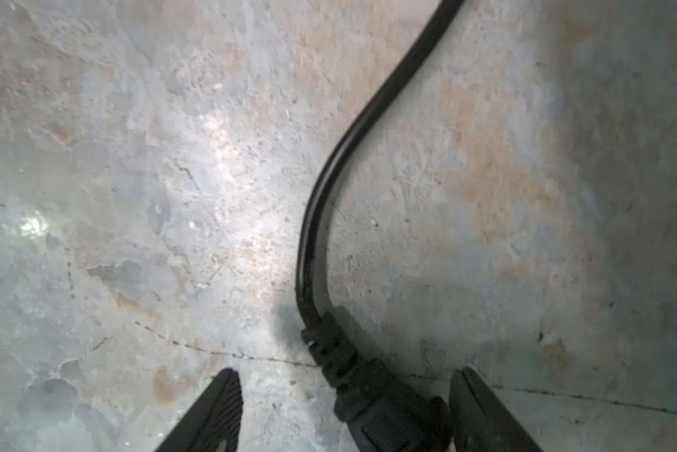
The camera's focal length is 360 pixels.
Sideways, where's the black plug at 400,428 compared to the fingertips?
right by 16 mm

